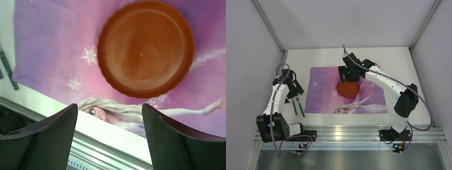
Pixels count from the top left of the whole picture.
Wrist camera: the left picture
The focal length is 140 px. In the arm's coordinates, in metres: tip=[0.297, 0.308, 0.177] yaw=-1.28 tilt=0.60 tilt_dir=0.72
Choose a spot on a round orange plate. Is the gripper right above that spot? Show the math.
Round orange plate: at (145, 48)
Going straight down, the gripper lands at: (130, 73)
Gap right in the picture ~ 0.026 m
Gap up in the picture ~ 0.049 m
Picture right, in the arm's axes = (cos(yaw), sin(yaw)) = (cos(-1.28), sin(-1.28)) = (0.287, -0.958)
Picture up, in the arm's axes = (-sin(yaw), cos(yaw)) = (0.958, 0.287)
Move = gap right * picture right + gap up * picture up = 0.026 * (0.287, -0.958) + 0.049 * (0.958, 0.287) = (0.054, -0.011) m
New position = tip + move = (0.297, 0.308) + (0.054, -0.011) = (0.351, 0.297) m
Distance to move = sqrt(0.054**2 + (-0.011)**2) = 0.055 m
Lined up (within 0.02 m)? 0.055 >= 0.02, so no
